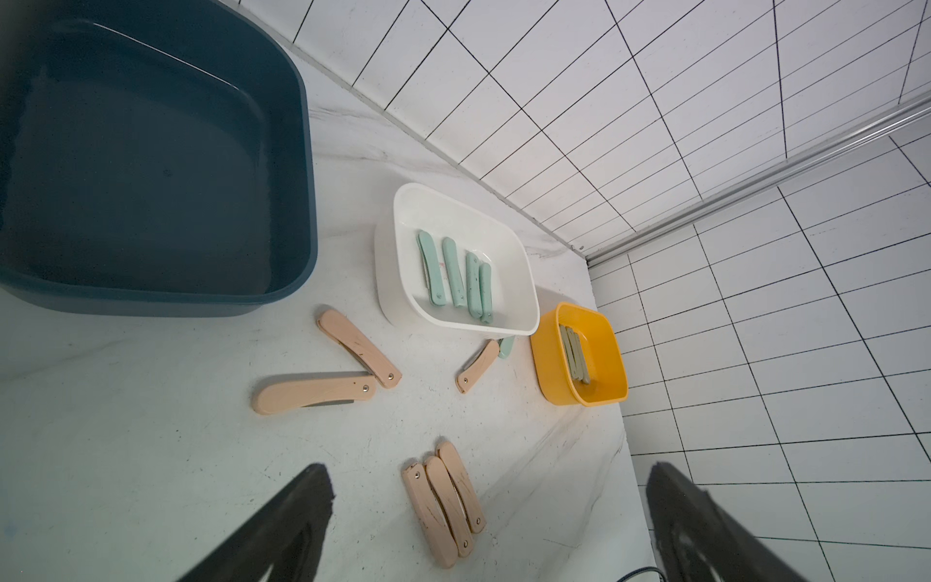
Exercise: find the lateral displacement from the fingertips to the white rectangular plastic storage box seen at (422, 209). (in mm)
Left: 75 millimetres
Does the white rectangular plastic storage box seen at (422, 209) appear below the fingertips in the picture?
No
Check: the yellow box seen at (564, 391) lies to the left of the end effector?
No
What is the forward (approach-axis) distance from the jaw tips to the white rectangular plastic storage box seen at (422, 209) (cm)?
35.3 centimetres
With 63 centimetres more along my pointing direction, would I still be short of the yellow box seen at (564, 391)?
No
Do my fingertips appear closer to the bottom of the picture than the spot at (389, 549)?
No
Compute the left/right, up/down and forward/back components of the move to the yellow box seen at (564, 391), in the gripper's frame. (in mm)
Right: 126 millimetres; down: 264 millimetres; forward: 321 millimetres
